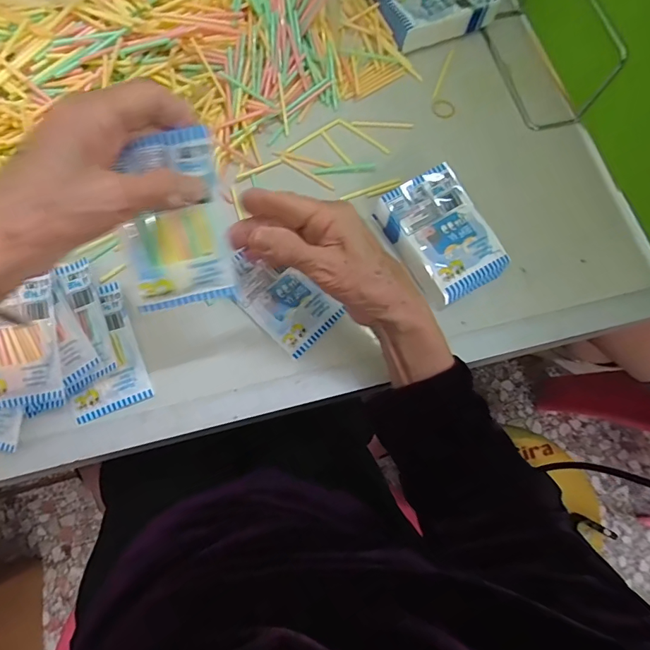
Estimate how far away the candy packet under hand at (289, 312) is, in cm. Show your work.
Edges: (234, 254), (324, 335)
Real size ~ 10.4 cm
Size in pixels = sqrt((324 - 234)**2 + (335 - 254)**2) = 121 px
Focal length ~ 450 px
Depth = focal length * real size / size in pixels = 450 * 10.4 / 121 = 38.7 cm
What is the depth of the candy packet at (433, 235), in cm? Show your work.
Edges: (405, 182), (475, 290)
Real size ~ 11.3 cm
Size in pixels = sqrt((475 - 405)**2 + (290 - 182)**2) = 129 px
Depth = focal length * real size / size in pixels = 450 * 11.3 / 129 = 39.4 cm
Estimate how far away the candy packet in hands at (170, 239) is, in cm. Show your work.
Edges: (158, 132), (189, 304)
Real size ~ 10.5 cm
Size in pixels = sqrt((189 - 158)**2 + (304 - 132)**2) = 175 px
Depth = focal length * real size / size in pixels = 450 * 10.5 / 175 = 27.0 cm
